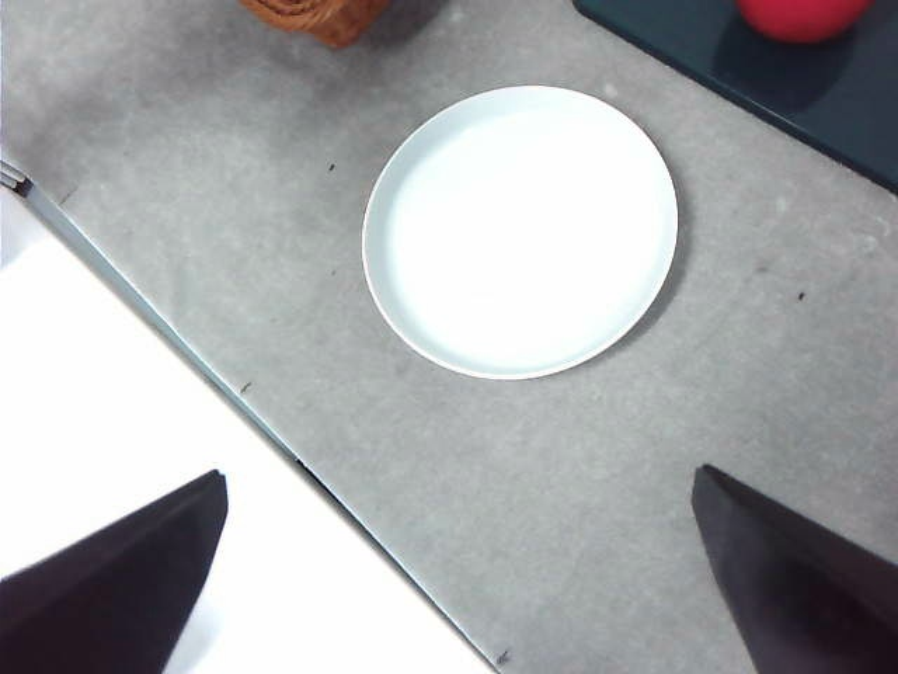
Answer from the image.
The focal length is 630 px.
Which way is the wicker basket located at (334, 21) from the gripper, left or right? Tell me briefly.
Easy: left.
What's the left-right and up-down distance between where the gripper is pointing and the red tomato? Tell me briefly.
Go 18.9cm to the right and 10.5cm up.
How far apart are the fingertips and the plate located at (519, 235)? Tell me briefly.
Around 28.2cm, I'd say.
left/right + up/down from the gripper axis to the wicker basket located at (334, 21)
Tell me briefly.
Shift 8.3cm to the left and 11.3cm up.
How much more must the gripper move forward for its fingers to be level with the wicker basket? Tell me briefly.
About 36.5cm along the axis.
